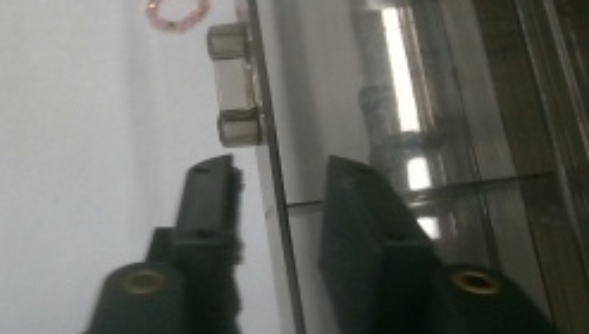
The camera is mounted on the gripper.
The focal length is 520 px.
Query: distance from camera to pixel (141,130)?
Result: roughly 21.9 centimeters
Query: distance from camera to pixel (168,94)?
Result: roughly 22.5 centimeters
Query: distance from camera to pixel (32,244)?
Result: roughly 19.9 centimeters
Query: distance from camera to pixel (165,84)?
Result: roughly 22.6 centimeters
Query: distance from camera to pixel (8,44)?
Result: roughly 21.7 centimeters
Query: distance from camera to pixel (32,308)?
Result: roughly 19.4 centimeters
